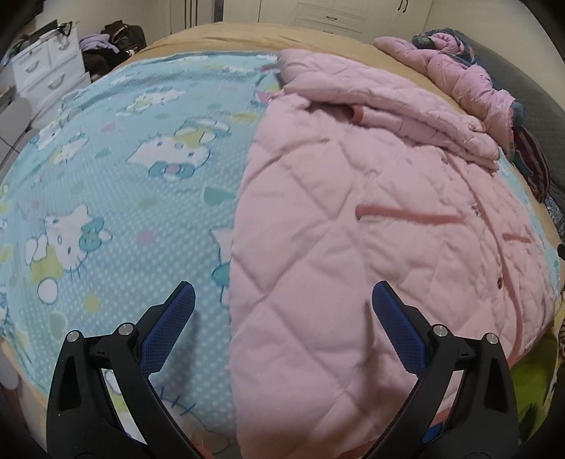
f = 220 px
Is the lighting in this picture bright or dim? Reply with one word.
Bright
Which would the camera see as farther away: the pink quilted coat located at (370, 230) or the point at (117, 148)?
the point at (117, 148)
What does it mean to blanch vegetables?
Boil briefly, then chill in ice water
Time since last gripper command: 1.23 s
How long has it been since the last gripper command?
It has been 1.23 s since the last gripper command.
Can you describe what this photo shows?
A pink quilted coat is spread out on a light blue cartoon-print blanket, with a two-fingered gripper in the foreground and cabinets and other items around the edges.
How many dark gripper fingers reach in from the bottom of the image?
Two fingers
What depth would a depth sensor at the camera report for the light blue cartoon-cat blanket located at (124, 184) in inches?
6.8in
